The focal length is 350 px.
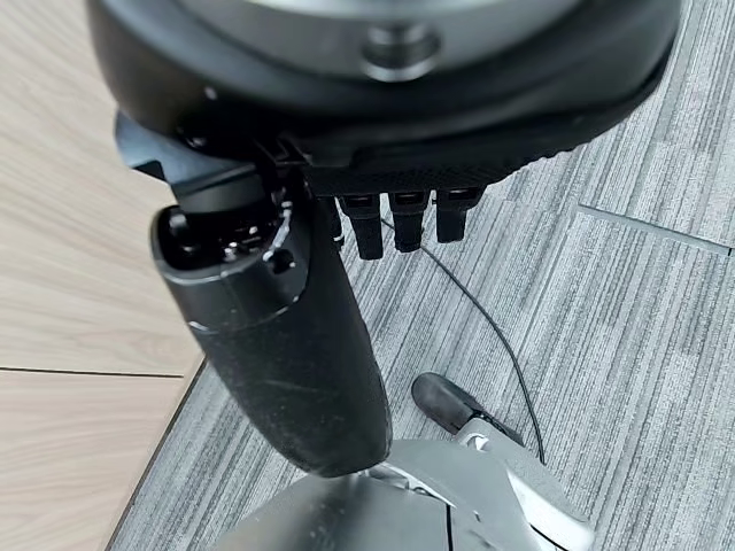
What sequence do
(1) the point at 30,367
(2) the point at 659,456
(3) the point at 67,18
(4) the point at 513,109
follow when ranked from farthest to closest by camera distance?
(2) the point at 659,456
(1) the point at 30,367
(3) the point at 67,18
(4) the point at 513,109

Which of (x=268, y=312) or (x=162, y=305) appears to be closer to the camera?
(x=268, y=312)

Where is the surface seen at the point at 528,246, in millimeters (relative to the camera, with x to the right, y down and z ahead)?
(299, -75, 637)

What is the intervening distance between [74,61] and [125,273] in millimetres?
251

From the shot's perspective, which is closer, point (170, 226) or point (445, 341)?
point (170, 226)

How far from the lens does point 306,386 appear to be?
0.248 feet

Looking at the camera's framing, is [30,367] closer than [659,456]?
Yes

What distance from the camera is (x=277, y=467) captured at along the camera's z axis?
0.624 m

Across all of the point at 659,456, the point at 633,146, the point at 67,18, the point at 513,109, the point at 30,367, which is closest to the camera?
the point at 513,109

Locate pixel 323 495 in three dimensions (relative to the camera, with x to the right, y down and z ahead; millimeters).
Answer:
(-17, 85, 141)

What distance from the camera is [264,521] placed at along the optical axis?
0.421ft

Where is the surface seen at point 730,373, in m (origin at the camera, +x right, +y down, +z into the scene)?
(0.557, 0.132, 0.521)

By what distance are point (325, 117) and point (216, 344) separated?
0.044 m

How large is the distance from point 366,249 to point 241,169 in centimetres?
9.9

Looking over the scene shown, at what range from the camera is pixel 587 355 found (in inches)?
22.32

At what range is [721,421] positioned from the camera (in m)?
0.510

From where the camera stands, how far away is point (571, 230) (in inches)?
24.72

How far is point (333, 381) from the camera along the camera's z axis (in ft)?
0.259

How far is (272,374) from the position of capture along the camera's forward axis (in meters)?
0.071

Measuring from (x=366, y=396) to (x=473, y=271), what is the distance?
596 millimetres

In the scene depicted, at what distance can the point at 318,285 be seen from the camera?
67 mm

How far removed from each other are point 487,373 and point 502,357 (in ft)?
0.125

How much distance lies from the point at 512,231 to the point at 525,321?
0.172 metres
